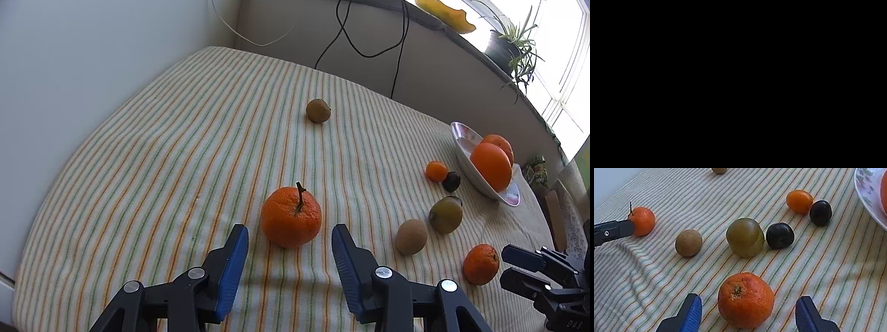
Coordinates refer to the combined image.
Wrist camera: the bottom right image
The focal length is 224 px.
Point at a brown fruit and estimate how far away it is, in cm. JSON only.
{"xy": [689, 243], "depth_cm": 20.5}
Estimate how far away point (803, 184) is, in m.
0.259
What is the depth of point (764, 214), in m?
0.237
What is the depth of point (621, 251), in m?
0.248
